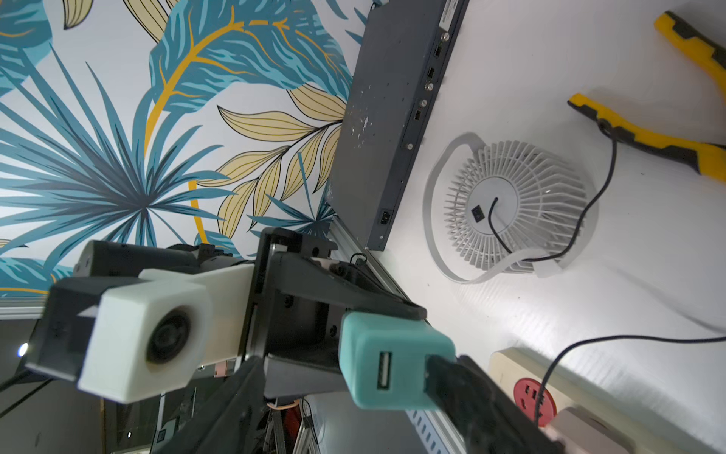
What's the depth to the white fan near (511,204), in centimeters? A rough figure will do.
24 centimetres
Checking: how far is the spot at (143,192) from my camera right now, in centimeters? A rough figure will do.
57 centimetres
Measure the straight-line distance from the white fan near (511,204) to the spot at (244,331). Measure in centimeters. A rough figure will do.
24 centimetres
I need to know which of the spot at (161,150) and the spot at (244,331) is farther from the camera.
The spot at (161,150)
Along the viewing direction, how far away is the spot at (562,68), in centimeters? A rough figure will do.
27 centimetres
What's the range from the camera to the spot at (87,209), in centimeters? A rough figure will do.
54 centimetres
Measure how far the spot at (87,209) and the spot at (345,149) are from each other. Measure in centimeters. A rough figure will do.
57 centimetres
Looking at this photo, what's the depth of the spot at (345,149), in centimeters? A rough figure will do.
65 centimetres
